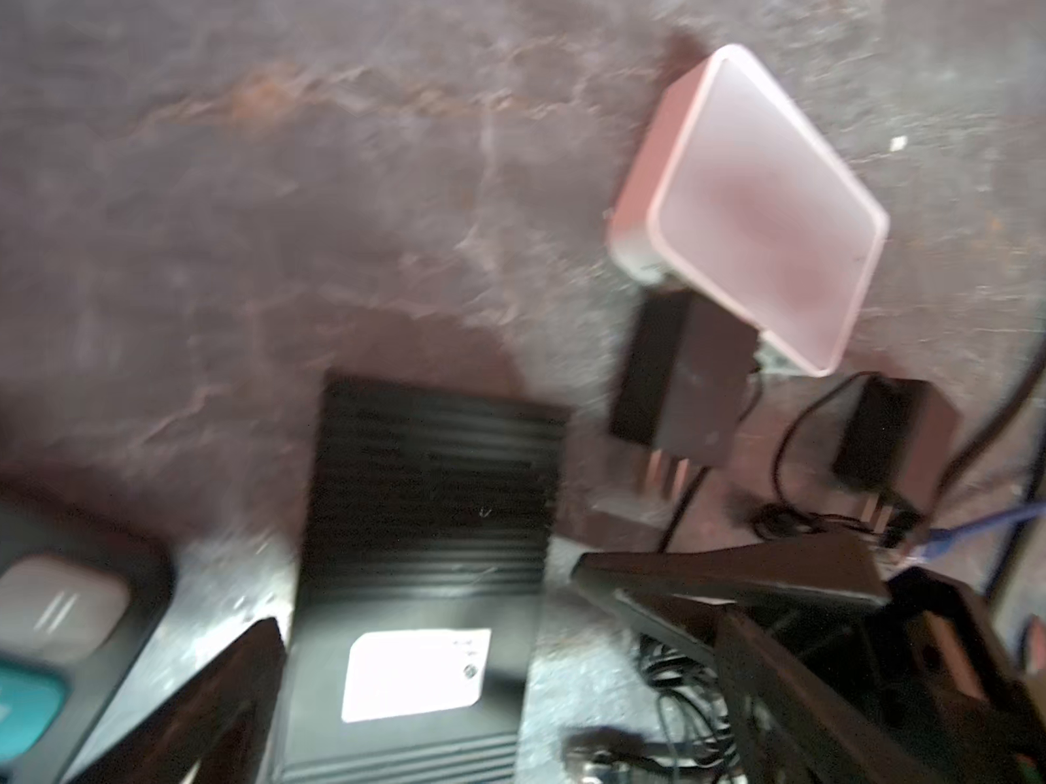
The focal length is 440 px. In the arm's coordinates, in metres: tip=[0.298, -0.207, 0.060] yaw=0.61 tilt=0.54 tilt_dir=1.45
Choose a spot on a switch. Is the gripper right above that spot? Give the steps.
Switch: at (426, 502)
Where the gripper would land: (458, 584)
Gap right in the picture ≈ -0.009 m
Gap up in the picture ≈ 0.022 m
Picture right, in the arm's axes = (cos(yaw), sin(yaw)) = (cos(0.61), sin(0.61)) = (0.820, 0.573)
Picture up, in the arm's axes = (-sin(yaw), cos(yaw)) = (-0.573, 0.820)
Move = gap right * picture right + gap up * picture up = -0.009 * (0.820, 0.573) + 0.022 * (-0.573, 0.820) = (-0.020, 0.013) m
New position = tip + move = (0.298, -0.207) + (-0.020, 0.013) = (0.278, -0.194) m
Distance to move = sqrt((-0.020)^2 + 0.013^2) = 0.024 m
Lined up (within 0.02 m)? 0.024 >= 0.02, so no
